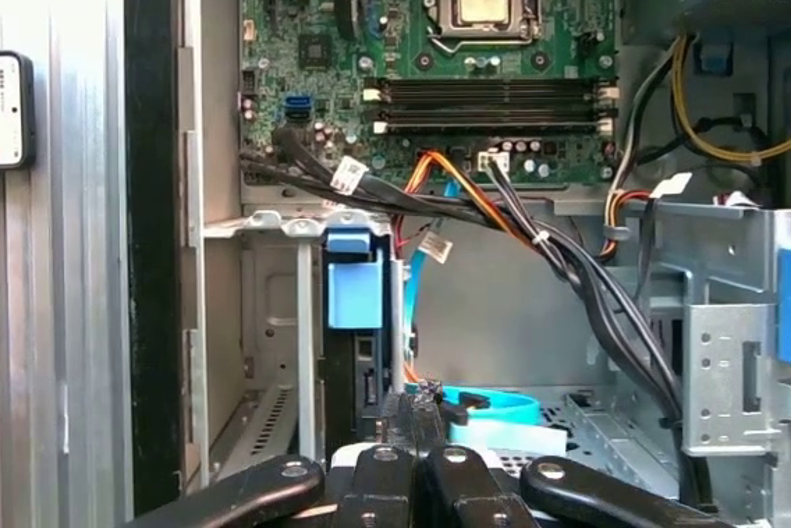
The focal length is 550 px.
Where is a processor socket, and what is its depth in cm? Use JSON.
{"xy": [476, 2], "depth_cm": 35.1}
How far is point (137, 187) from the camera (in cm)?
20.1
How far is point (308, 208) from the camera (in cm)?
36.8
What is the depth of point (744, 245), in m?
0.23
